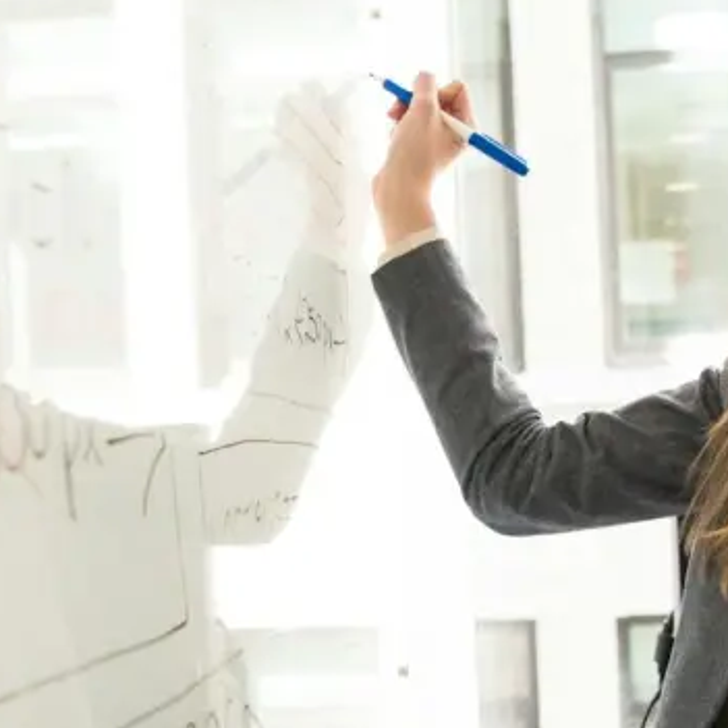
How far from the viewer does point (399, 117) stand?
1.27m

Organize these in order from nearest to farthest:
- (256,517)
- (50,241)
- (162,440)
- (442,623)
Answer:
(50,241) < (162,440) < (256,517) < (442,623)

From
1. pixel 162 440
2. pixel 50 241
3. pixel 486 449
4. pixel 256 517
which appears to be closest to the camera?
pixel 50 241

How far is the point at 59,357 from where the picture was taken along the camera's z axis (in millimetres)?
625

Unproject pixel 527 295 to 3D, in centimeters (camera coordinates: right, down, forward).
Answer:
(24, -10, 216)

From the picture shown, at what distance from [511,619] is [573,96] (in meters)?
0.78

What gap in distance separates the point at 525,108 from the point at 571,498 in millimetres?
1118

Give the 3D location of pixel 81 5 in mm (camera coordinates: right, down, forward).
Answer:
(-124, -157, 663)

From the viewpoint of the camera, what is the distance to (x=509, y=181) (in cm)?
220

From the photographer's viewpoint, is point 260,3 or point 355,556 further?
point 355,556

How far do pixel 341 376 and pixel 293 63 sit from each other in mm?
265

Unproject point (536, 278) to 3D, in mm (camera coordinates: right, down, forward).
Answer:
(256, -125, 2159)

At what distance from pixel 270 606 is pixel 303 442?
0.49 feet

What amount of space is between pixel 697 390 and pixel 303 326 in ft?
1.18

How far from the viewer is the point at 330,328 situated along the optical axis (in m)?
1.17

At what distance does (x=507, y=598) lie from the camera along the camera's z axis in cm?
217

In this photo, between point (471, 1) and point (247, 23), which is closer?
point (247, 23)

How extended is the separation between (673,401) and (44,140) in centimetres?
73

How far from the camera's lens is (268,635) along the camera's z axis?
0.94 metres

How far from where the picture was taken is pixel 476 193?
219 centimetres

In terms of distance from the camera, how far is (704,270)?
2.15m

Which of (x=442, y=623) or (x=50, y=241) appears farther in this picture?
(x=442, y=623)

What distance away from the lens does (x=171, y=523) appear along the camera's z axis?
0.76 meters
